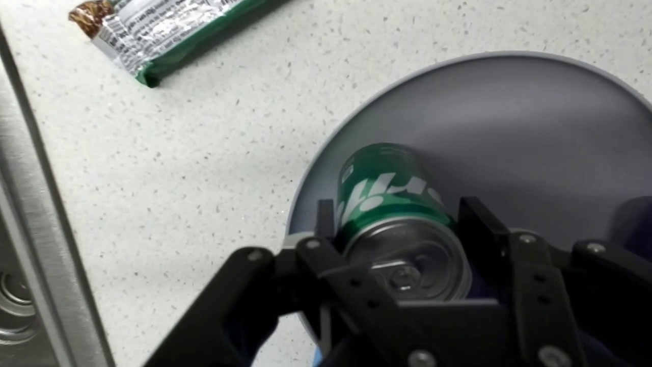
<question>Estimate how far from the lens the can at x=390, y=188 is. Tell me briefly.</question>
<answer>It's about 16.8 cm away.</answer>
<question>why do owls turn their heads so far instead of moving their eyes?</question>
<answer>Their eyes are fixed in their sockets, so they have to turn their heads to look around.</answer>
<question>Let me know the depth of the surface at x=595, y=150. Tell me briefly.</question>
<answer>Roughly 24.0 cm.</answer>
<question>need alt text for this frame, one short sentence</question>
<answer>A robot gripper reaches around a green soda can on a gray plate, with a wrapped snack bar on the speckled counter nearby.</answer>
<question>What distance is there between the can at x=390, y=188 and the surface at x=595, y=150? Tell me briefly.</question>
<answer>Estimated: 16.2 cm.</answer>
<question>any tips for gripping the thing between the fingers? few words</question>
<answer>grip gently, thin metal dents easily</answer>
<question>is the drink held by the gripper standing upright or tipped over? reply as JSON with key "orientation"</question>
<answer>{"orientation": "tipped over"}</answer>
